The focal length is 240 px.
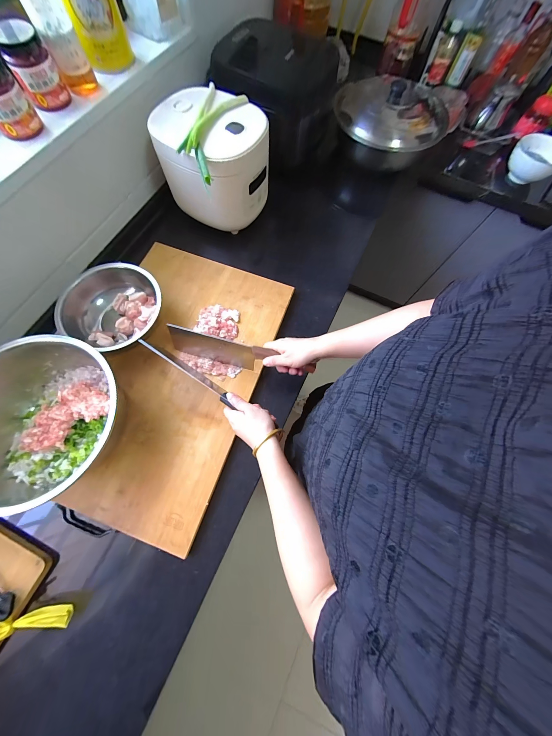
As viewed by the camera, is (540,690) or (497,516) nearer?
(540,690)

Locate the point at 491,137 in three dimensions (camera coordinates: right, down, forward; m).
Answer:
(0.716, -0.766, 0.811)

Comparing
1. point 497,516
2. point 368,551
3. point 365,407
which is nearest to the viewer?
point 497,516

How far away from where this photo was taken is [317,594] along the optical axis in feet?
0.888

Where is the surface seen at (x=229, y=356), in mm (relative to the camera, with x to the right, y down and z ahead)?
(-103, -26, 538)

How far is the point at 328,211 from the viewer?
939 mm

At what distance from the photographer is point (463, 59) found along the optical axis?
0.829 metres

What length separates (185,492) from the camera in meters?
0.453

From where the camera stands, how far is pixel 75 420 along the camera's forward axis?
453 mm

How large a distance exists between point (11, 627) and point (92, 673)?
14.5cm

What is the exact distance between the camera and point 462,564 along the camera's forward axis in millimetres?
138

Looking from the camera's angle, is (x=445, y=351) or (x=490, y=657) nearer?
(x=490, y=657)

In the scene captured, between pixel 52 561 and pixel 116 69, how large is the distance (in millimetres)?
957

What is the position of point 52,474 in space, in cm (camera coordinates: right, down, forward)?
(-39.8, 18.9, 43.5)

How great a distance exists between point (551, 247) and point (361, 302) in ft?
4.383

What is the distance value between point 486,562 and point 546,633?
0.028 m

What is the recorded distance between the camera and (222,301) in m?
0.585

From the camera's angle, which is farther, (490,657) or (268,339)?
(268,339)

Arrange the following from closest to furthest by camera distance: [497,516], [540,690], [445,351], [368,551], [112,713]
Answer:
[540,690], [497,516], [368,551], [445,351], [112,713]

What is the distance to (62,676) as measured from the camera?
1.201 ft

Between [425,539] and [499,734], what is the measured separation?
0.228 ft

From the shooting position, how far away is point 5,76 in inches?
15.13

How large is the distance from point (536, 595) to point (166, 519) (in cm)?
48.3
